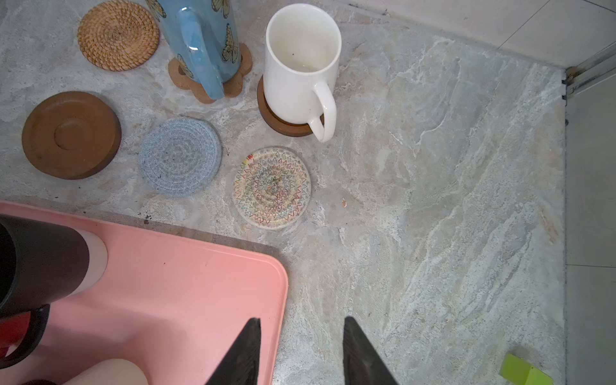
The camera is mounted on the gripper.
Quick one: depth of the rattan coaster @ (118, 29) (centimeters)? I'd estimate 31 cm.
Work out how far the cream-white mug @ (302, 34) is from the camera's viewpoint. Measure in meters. Somewhere near 0.26 m.
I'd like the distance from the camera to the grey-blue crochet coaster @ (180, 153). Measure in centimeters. The depth is 29 cm.
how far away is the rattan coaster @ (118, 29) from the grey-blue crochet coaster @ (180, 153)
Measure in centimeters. ~20 cm
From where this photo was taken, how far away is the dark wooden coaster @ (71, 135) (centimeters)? Close to 28 cm.
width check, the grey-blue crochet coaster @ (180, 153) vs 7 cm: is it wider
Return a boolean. True
